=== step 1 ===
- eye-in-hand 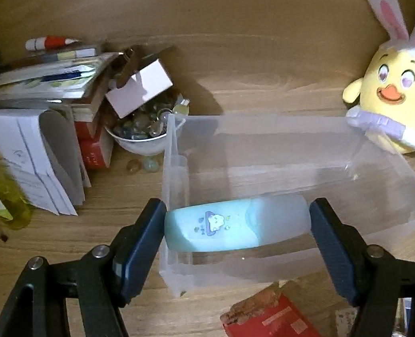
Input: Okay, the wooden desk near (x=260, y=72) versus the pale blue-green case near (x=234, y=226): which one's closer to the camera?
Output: The pale blue-green case.
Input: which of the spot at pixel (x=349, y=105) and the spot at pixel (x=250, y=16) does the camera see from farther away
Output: The spot at pixel (x=349, y=105).
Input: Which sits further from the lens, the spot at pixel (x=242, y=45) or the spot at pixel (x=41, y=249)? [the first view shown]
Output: The spot at pixel (x=242, y=45).
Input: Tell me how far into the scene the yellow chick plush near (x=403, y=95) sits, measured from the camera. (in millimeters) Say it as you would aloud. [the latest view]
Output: Two hundred forty-seven millimetres.
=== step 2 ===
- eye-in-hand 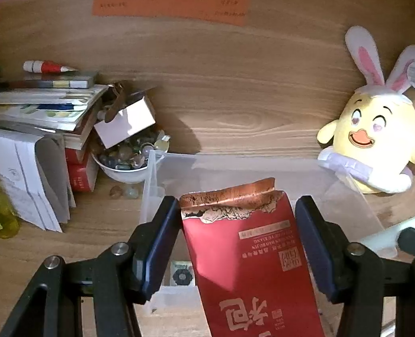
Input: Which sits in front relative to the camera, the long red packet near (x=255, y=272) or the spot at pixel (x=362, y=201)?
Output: The long red packet near (x=255, y=272).
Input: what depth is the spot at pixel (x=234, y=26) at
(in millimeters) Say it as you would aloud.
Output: Two hundred eighty-seven millimetres.
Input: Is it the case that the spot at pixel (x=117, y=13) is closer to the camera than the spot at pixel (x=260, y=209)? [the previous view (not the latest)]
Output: Nope.
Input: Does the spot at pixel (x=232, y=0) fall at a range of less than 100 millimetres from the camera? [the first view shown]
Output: Nope.
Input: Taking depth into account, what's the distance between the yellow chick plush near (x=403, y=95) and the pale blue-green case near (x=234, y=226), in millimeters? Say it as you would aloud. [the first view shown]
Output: Three hundred fourteen millimetres.
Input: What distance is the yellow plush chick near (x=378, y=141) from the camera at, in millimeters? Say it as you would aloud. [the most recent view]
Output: Two hundred ninety-five millimetres.
